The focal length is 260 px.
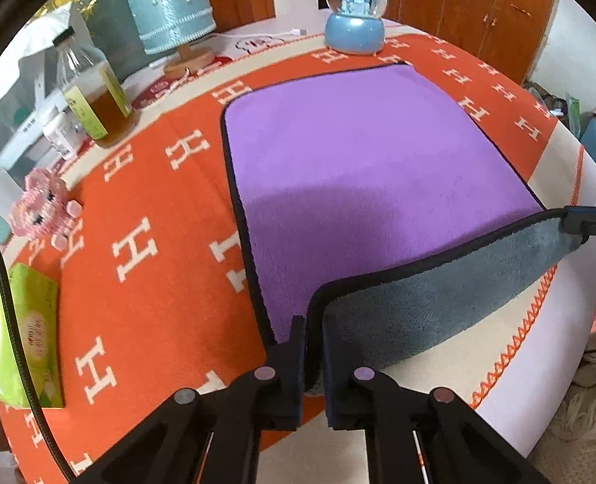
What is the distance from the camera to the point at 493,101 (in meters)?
0.279

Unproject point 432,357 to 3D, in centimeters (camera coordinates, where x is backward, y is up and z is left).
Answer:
(-14.0, -7.5, -8.8)

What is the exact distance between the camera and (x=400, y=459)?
0.131 ft

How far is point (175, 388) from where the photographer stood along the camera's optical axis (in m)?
0.142

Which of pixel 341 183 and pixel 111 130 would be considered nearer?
pixel 341 183

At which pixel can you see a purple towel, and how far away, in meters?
(368, 172), 0.204 meters

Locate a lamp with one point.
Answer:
(176, 17)

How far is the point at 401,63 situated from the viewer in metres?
0.313

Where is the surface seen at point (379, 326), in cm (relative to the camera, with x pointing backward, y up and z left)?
(-12.9, -4.5, -4.4)

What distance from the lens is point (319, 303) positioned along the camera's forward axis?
0.436 feet

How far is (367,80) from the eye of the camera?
0.907 ft

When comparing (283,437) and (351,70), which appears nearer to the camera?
(283,437)

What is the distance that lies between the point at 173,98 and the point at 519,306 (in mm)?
486

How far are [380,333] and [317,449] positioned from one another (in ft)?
0.280

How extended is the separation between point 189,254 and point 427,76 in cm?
40.5

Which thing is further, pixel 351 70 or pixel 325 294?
pixel 351 70

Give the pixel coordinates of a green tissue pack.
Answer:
[29,339]

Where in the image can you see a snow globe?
[353, 21]

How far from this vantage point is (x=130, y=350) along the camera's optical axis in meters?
0.155

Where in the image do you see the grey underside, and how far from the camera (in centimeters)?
(435, 310), 13.3 centimeters

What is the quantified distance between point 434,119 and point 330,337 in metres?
0.266

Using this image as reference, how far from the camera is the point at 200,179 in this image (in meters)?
0.222
